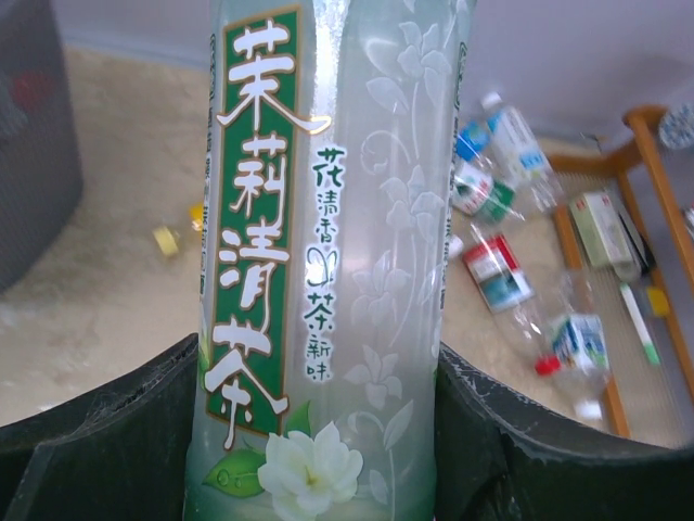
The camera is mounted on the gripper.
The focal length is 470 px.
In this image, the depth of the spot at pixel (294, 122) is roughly 9.0 centimetres.
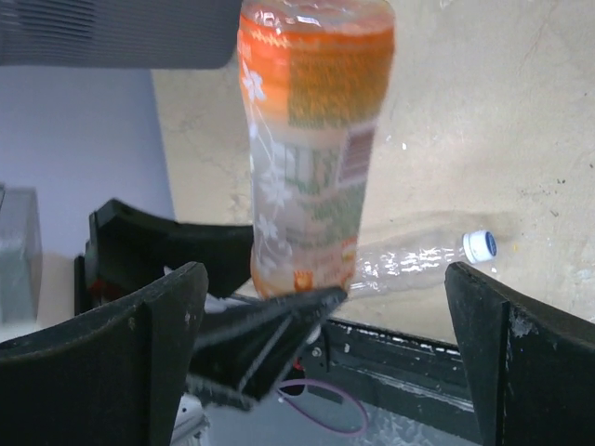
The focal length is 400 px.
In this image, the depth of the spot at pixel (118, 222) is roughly 22.6 centimetres.
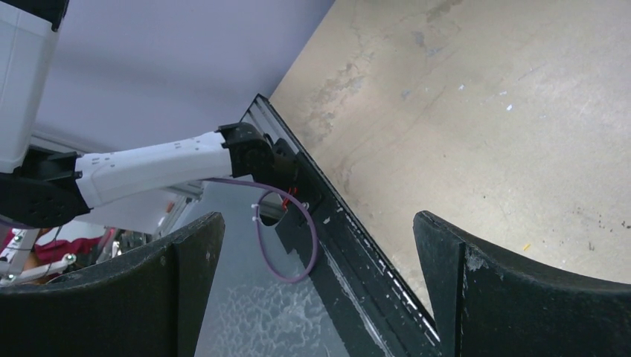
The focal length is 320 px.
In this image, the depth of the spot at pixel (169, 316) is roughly 9.6 centimetres.
